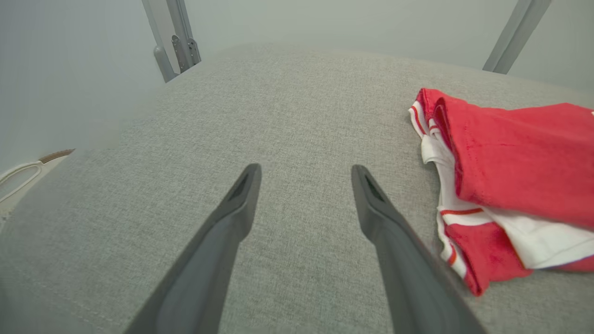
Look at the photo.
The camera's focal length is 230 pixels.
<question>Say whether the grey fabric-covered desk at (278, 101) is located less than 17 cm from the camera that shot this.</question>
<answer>Nope</answer>
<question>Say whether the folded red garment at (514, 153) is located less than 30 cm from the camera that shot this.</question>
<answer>Yep</answer>
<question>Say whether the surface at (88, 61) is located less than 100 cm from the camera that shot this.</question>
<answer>Yep</answer>
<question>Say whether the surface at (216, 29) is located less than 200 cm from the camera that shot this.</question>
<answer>Yep</answer>
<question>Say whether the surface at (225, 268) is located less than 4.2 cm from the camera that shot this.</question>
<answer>Nope</answer>
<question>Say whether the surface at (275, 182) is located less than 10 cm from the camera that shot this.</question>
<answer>Nope</answer>
